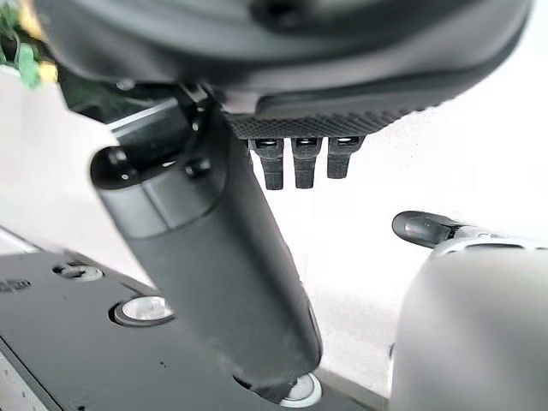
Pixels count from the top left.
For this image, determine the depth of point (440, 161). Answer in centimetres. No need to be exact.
49 centimetres.

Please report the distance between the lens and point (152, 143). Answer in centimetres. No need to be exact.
6 centimetres.

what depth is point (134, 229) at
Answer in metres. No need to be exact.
0.05 metres.

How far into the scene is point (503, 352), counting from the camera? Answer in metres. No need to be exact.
0.12 metres.

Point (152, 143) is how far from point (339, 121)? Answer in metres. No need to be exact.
0.05 metres.

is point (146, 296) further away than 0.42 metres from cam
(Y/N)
Y.

